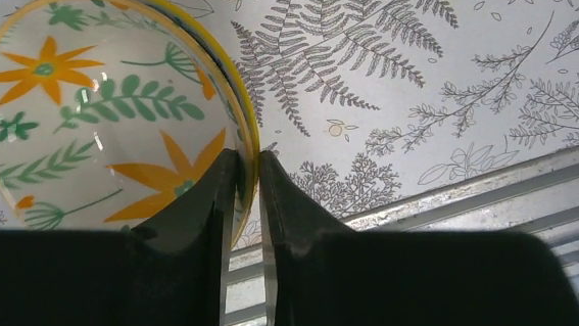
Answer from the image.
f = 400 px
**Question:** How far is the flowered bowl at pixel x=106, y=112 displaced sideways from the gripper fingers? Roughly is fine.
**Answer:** 7 cm to the left.

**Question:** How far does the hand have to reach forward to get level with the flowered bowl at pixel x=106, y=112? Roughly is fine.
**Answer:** Around 4 cm.

